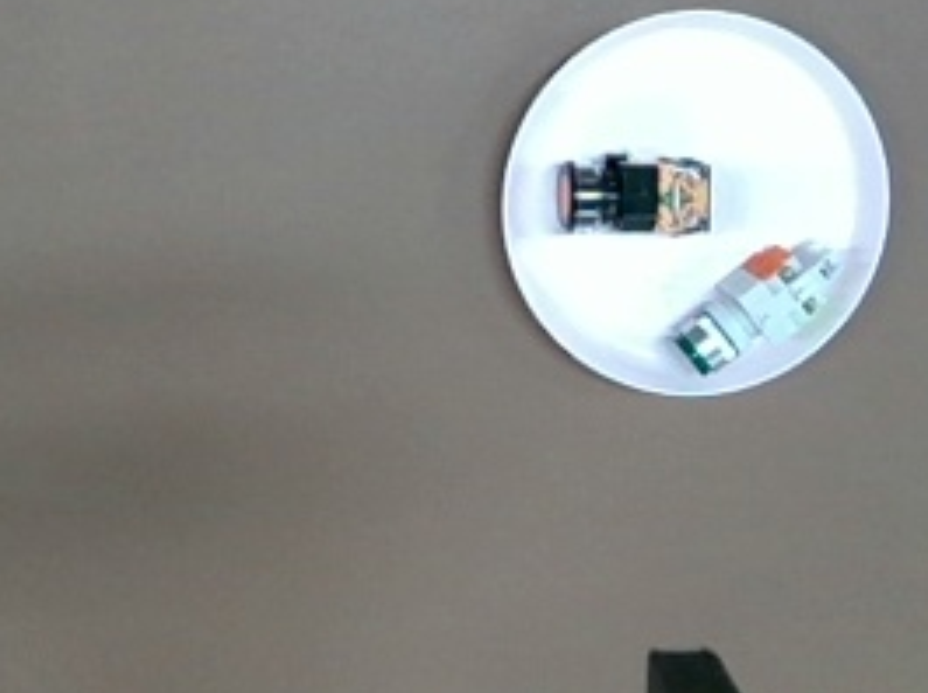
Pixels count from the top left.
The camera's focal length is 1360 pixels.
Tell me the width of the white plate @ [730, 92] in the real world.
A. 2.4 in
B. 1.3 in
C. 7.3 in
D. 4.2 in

C. 7.3 in

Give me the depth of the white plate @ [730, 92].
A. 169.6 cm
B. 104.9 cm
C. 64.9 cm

C. 64.9 cm

